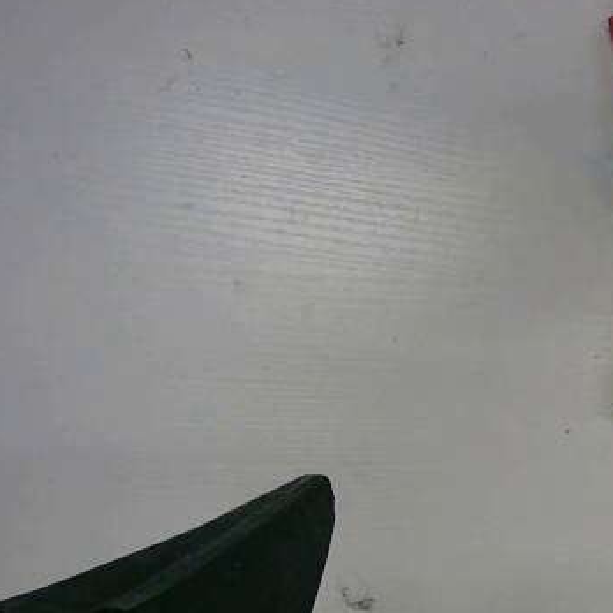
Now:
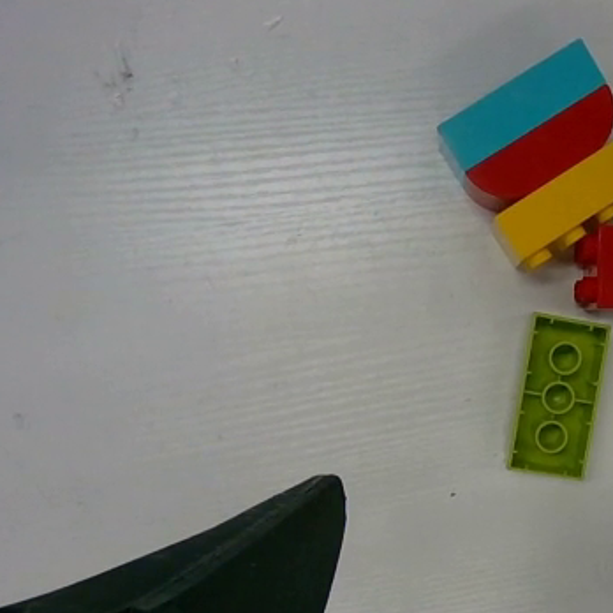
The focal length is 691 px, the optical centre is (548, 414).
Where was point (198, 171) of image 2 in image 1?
[434, 127]
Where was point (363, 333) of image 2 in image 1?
[530, 284]
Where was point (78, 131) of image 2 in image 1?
[350, 73]
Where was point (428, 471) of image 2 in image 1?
[555, 407]
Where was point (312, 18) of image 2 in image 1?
[548, 39]
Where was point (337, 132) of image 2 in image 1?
[546, 127]
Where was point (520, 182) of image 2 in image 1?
out of view
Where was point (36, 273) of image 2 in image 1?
[285, 172]
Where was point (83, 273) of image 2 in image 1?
[322, 181]
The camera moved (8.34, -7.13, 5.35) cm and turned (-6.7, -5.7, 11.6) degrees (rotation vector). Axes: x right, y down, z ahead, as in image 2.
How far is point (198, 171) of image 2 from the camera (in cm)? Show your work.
In image 1: (434, 127)
Lens distortion: small
Corrected for the turn = (434, 127) rotated by (6.7, 5.7, -11.6) degrees = (433, 57)
Parallax in x = 433 - 198 = 235 px
Pixels from centre = 433 - 548 = -115 px
Depth = (focal length · move right - pixels from centre · move ahead) / parallax = (691 · 8.34 - (-115) · 5.35) / 235 = (5762.94 - (-615.25)) / 235 = 6378.19 / 235 = 27.1 cm
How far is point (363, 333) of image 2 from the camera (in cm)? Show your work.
In image 1: (530, 284)
Lens distortion: small
Corrected for the turn = (530, 284) rotated by (6.7, 5.7, -11.6) degrees = (564, 198)
Parallax in x = 564 - 363 = 201 px
Pixels from centre = 564 - 548 = 16 px
Depth = (focal length · move right - pixels from centre · move ahead) / parallax = (691 · 8.34 - 16 · 5.35) / 201 = (5762.94 - 85.6) / 201 = 5677.34 / 201 = 28.2 cm
